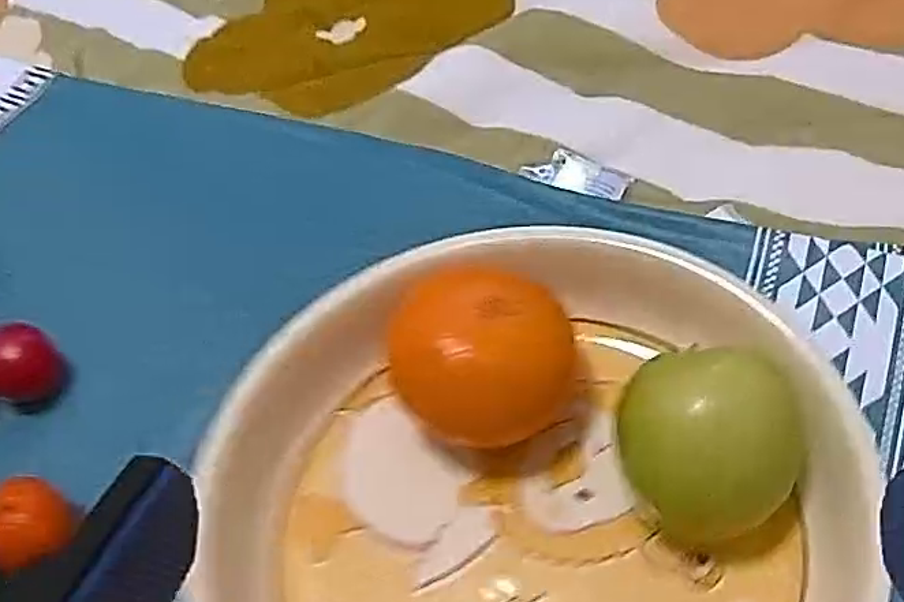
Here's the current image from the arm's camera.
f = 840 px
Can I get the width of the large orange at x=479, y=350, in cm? 5 cm
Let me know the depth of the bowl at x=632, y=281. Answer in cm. 26 cm
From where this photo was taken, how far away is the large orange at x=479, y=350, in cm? 23 cm
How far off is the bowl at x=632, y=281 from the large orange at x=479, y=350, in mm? 60 mm
